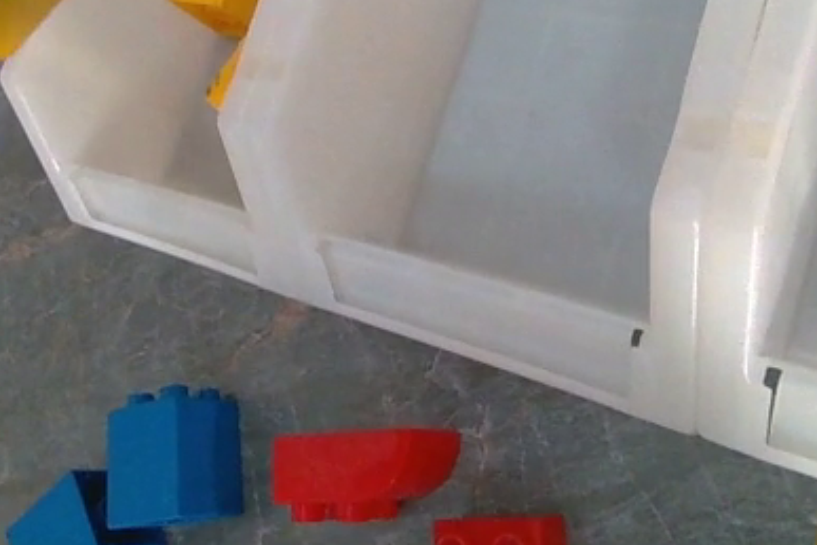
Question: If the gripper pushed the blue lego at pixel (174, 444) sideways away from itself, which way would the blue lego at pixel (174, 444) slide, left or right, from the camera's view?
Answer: left

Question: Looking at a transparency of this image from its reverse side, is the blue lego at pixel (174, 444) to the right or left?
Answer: right

